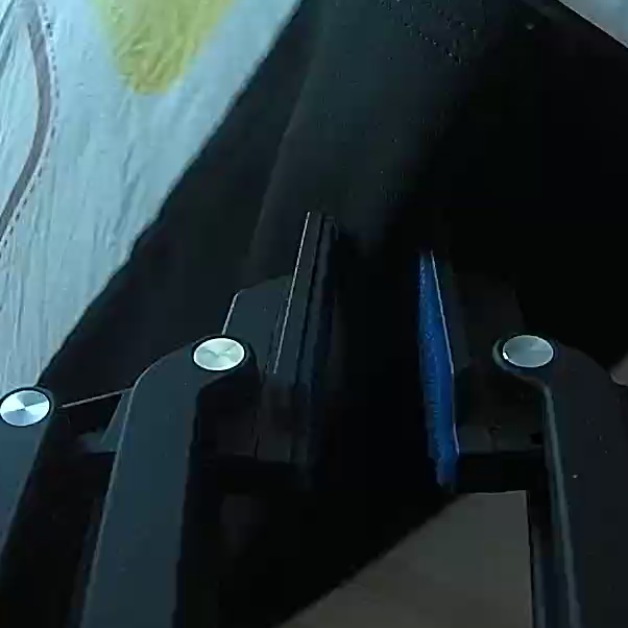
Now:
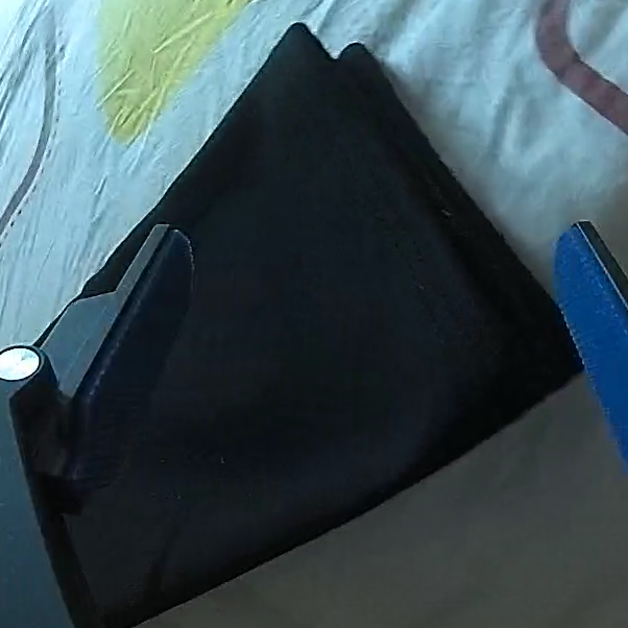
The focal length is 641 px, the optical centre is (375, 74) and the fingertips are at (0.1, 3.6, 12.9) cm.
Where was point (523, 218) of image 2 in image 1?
out of view
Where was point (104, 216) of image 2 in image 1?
[139, 179]
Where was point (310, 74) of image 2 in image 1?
out of view
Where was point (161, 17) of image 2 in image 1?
out of view
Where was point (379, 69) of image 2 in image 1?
out of view
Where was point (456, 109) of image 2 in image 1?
out of view
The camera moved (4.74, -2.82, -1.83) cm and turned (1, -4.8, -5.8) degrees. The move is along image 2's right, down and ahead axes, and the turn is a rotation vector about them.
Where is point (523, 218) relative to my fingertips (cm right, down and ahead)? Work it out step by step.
Same point in image 1: out of view, so can't triangulate
Estimated depth: about 15.2 cm
Right of the camera = (x - centre x) * depth / focal length = (523 - 375) * 15.2 / 641 = 3.5 cm
Down from the camera = (y - centre y) * depth / focal length = (218 - 74) * 15.2 / 641 = 3.4 cm
Offset = (right, down, depth) - fingertips = (3.5, 3.4, 15.2) - (0.1, 3.6, 12.9) = (3.4, -0.2, 2.3) cm
If I closed now, would that point be between the fingertips? no
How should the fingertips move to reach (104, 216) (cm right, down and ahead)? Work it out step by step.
Same point in image 1: (139, 179)
Lens distortion: too large to triangulate
Estimated depth: about 28.3 cm
Right of the camera: about -13.0 cm
Down from the camera: about 6.8 cm
Offset = (right, down, depth) - fingertips = (-13.0, 6.8, 28.3) - (0.1, 3.6, 12.9) = (-13.1, 3.2, 15.4) cm
If I closed now, would that point be between the fingertips? no
